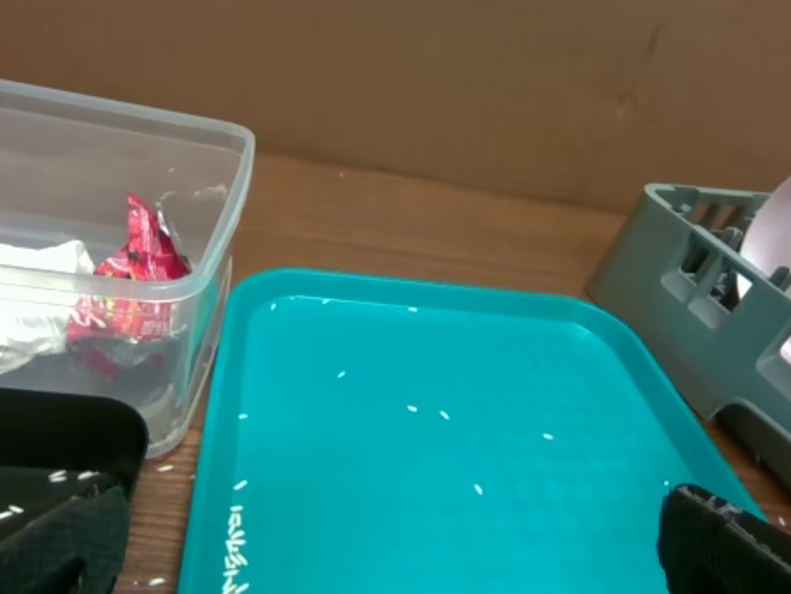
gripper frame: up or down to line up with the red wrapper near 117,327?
down
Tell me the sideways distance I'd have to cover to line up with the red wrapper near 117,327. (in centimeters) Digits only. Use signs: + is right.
-11.4
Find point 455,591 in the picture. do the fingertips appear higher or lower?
higher
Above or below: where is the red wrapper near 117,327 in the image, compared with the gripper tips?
above
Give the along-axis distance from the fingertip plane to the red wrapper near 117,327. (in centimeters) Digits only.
13.0
